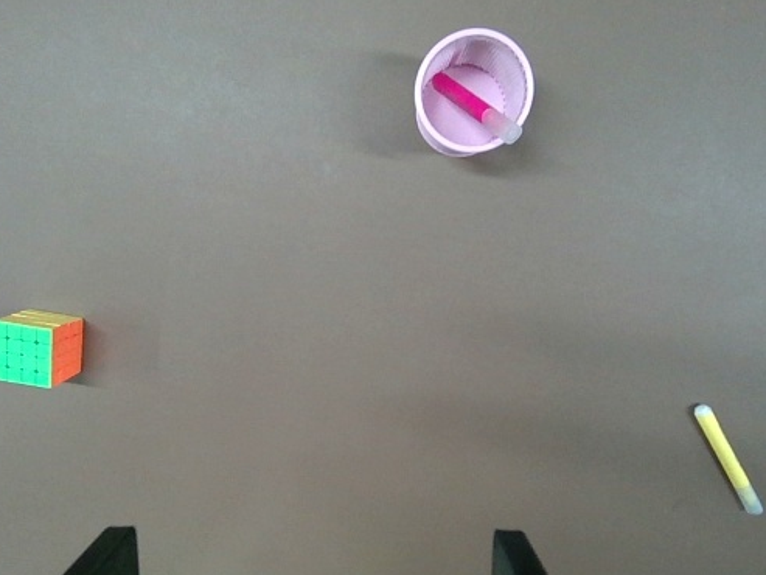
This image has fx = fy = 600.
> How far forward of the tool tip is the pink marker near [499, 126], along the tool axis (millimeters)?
approximately 312 mm
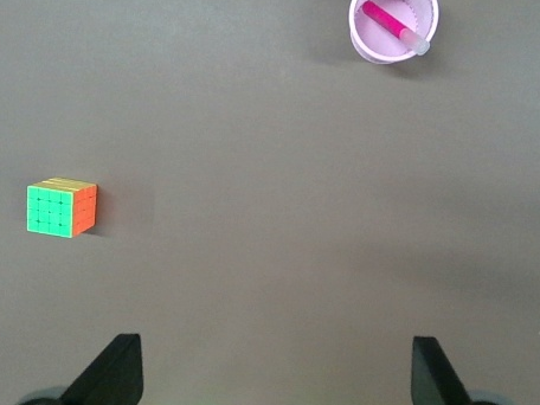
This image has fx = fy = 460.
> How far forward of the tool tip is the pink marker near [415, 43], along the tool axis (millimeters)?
approximately 310 mm
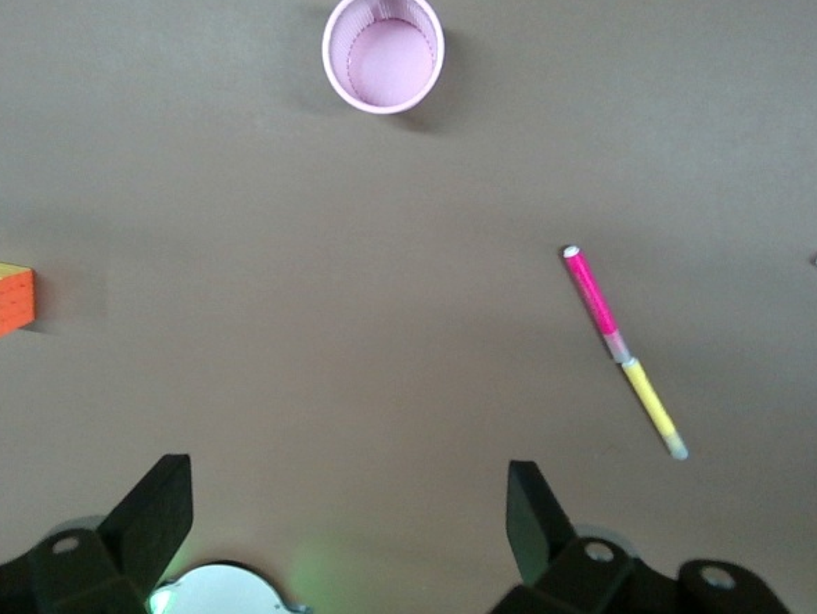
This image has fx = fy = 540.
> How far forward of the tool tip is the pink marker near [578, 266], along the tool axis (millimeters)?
approximately 357 mm
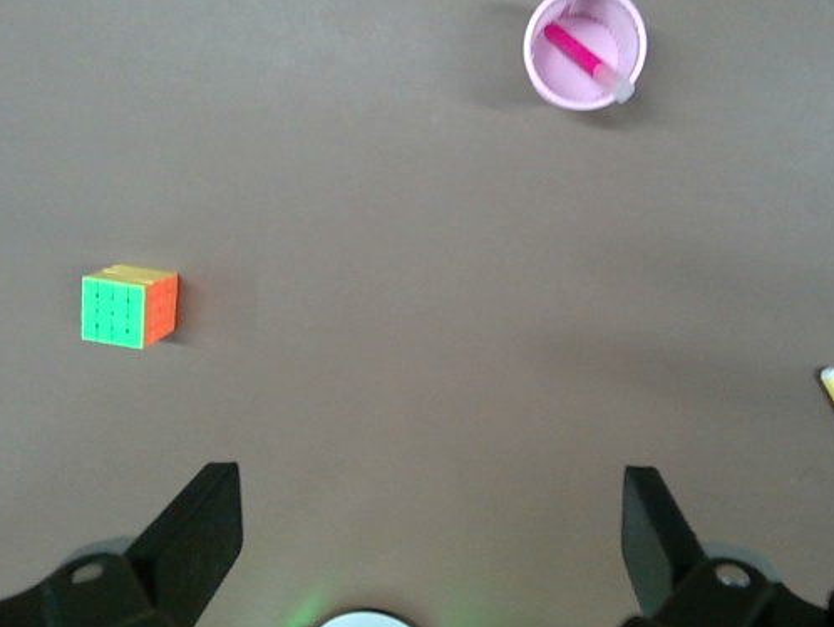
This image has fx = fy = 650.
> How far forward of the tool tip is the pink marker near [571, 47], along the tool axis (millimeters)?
approximately 377 mm
